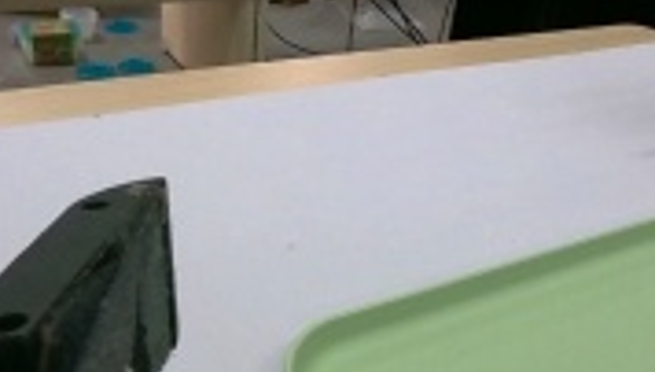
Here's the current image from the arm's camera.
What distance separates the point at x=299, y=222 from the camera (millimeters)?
Depth: 381mm.
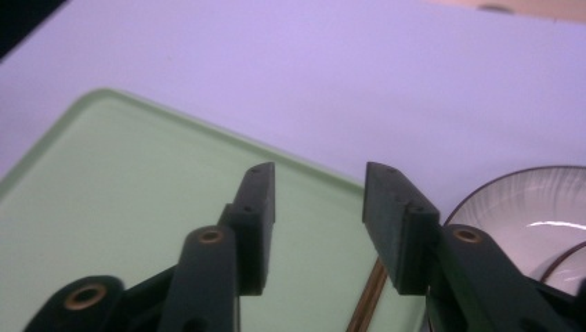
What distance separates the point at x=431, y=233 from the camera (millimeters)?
Depth: 70mm.
